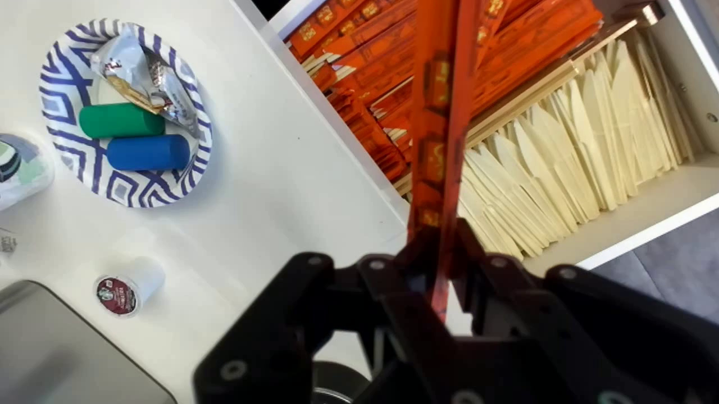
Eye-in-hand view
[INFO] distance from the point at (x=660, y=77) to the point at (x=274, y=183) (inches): 14.9
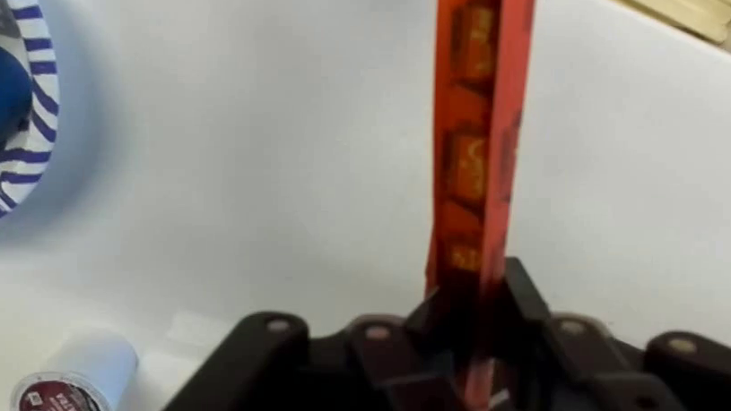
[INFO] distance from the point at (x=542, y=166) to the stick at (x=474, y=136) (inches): 6.4
